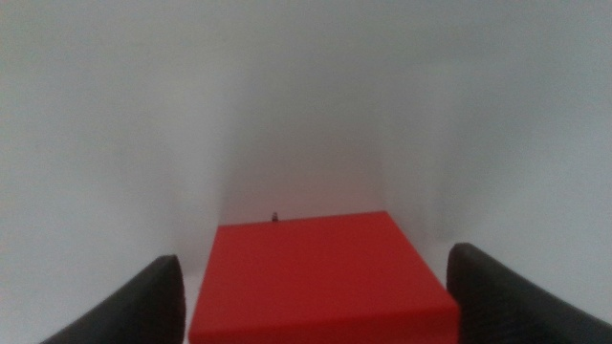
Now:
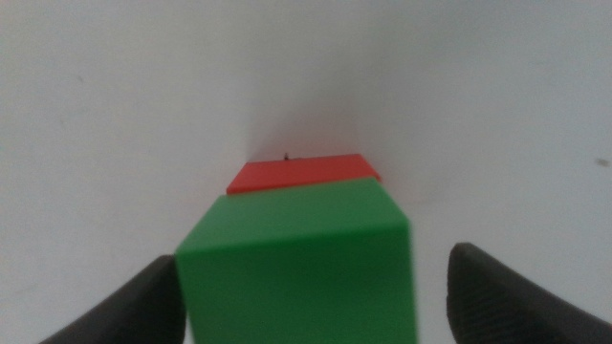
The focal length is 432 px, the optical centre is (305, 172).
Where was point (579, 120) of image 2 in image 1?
out of view
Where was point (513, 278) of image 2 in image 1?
on the gripper
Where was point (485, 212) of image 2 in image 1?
[553, 267]
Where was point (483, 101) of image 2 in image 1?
[562, 123]
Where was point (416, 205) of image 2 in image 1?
hidden
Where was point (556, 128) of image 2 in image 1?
out of view
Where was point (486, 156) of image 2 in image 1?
[560, 195]
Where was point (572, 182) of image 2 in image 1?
out of view
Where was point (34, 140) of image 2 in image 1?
out of view
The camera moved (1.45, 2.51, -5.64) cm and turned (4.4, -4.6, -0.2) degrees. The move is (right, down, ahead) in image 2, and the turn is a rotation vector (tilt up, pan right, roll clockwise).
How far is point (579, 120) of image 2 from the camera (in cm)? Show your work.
Same point in image 1: out of view, so can't triangulate
Estimated depth ≈ 18.7 cm
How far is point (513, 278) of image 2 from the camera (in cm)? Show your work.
Same point in image 1: it moves with the camera, so can't triangulate
Estimated depth ≈ 9.4 cm
